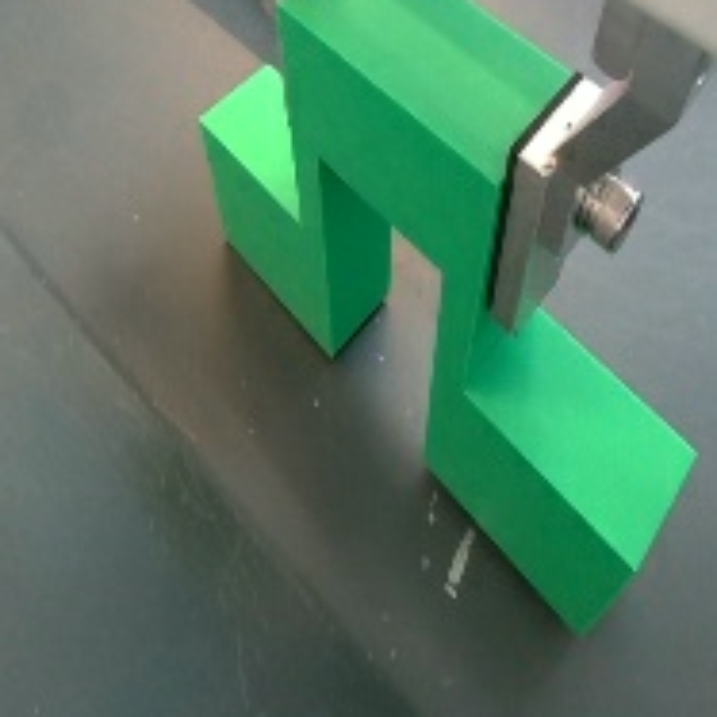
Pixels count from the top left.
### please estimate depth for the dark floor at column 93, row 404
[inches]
7.2 in

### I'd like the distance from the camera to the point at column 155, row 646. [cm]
13.9 cm

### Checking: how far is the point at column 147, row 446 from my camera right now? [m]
0.183 m

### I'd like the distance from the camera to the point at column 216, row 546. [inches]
6.7 in

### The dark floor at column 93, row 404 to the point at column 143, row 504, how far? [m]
0.034 m

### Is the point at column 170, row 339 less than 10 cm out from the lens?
nope

